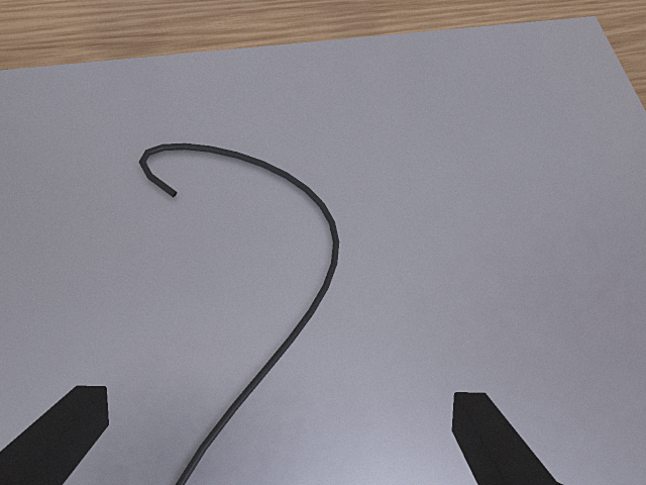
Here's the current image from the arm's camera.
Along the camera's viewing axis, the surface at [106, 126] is 28.0 cm out.
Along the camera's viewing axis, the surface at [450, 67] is 35.0 cm out.
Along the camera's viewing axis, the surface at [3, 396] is 22.6 cm out.
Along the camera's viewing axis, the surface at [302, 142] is 30.4 cm out.
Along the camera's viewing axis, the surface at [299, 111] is 31.1 cm out.
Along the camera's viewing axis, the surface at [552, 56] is 37.5 cm out.
